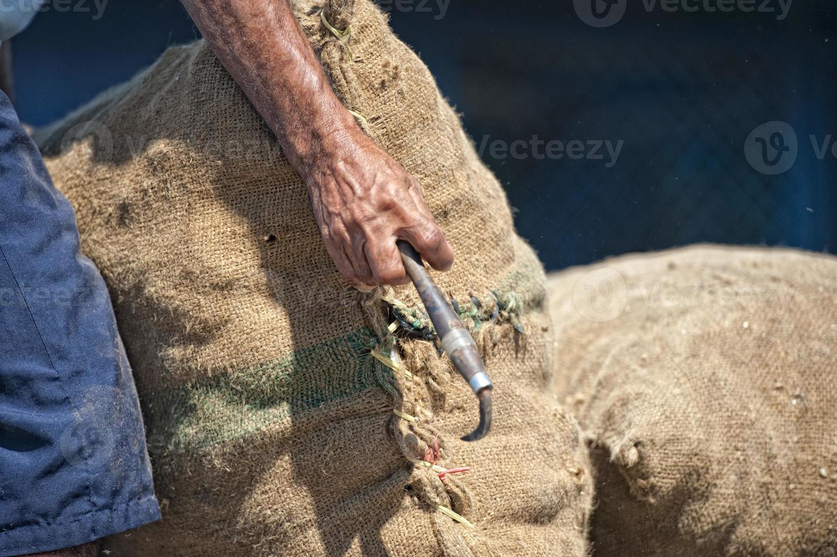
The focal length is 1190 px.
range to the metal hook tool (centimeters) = 94.9
